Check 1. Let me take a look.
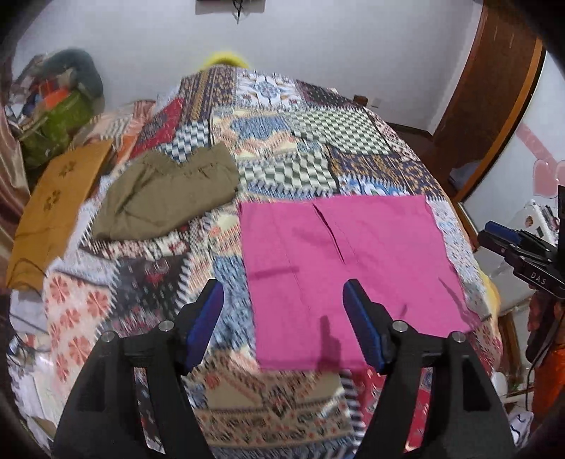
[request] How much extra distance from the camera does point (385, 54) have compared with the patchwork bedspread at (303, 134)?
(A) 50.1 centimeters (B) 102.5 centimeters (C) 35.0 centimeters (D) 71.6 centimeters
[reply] (D) 71.6 centimeters
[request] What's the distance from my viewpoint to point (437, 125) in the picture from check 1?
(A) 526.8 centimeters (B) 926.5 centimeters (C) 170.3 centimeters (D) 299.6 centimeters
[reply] (C) 170.3 centimeters
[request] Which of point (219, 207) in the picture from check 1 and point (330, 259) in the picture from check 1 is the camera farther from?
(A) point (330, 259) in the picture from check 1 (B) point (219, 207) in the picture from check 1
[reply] (B) point (219, 207) in the picture from check 1
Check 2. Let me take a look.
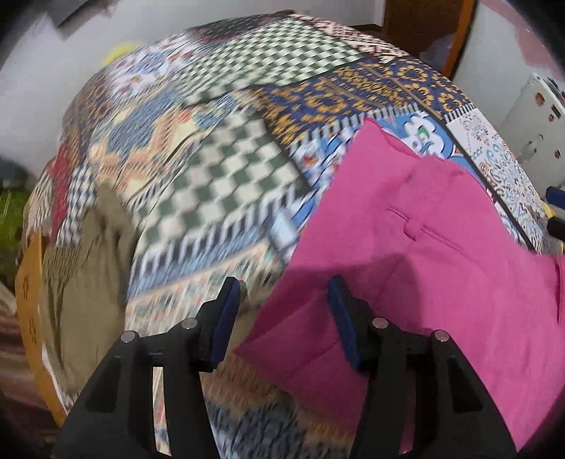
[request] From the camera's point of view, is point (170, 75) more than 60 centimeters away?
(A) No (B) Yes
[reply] (A) No
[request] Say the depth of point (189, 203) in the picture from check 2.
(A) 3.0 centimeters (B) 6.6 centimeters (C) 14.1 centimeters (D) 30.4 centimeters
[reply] (C) 14.1 centimeters
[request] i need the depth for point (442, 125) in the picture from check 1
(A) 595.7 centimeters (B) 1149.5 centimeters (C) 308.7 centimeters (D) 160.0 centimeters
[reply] (D) 160.0 centimeters
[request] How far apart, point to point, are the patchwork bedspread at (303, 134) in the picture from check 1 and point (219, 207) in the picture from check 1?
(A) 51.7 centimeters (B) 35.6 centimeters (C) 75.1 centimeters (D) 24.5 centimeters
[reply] (D) 24.5 centimeters
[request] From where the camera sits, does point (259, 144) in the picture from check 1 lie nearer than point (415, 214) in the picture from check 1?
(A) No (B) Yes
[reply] (A) No
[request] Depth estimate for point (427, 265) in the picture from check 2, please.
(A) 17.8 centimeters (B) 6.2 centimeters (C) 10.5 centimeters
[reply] (C) 10.5 centimeters
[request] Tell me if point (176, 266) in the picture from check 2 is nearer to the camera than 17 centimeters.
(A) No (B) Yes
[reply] (B) Yes
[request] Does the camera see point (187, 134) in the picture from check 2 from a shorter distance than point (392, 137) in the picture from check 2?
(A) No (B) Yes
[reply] (A) No
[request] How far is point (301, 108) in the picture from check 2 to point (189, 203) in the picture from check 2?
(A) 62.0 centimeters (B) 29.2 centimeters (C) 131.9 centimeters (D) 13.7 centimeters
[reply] (D) 13.7 centimeters
